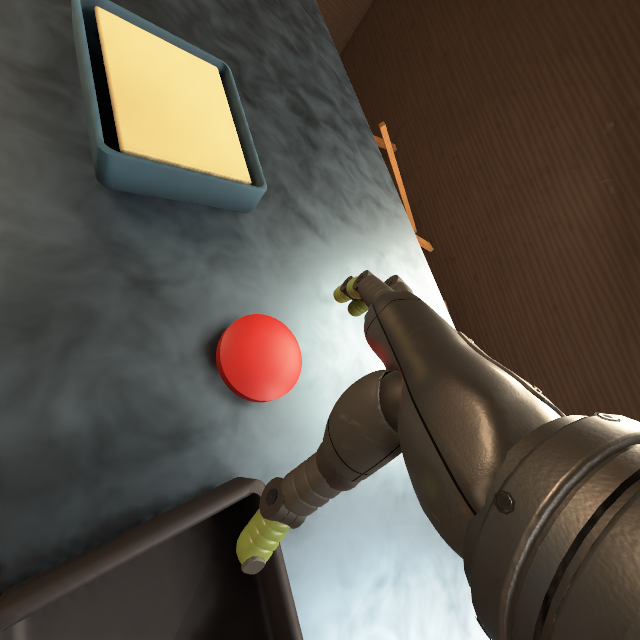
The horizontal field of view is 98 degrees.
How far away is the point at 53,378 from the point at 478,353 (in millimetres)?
230

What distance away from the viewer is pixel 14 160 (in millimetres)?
198

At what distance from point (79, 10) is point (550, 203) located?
1.794m

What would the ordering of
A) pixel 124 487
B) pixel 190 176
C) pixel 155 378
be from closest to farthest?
pixel 124 487 < pixel 155 378 < pixel 190 176

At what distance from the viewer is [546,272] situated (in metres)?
1.414

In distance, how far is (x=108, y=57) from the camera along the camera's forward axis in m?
0.232

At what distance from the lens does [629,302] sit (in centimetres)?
121.2

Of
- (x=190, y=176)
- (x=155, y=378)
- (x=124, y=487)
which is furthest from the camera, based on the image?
(x=190, y=176)

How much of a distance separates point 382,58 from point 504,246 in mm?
1635

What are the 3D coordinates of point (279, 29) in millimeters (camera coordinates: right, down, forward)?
(-76, -549, 526)

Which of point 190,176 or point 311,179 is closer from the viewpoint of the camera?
point 190,176

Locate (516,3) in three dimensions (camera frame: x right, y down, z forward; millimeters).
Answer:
(993, -1599, 1406)

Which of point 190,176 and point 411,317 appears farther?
point 190,176

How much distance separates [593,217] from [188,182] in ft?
5.717

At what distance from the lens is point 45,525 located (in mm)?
148

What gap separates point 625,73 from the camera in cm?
116.3

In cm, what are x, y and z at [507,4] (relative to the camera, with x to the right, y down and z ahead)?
(96.6, -162.5, 143.4)

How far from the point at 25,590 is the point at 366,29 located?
303.0 cm

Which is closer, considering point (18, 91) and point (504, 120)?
point (18, 91)

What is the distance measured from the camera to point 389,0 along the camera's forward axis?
75.23 inches

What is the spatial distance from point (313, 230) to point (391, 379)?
1.018 feet

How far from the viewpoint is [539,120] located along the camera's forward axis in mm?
1381

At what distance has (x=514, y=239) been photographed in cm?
150.2
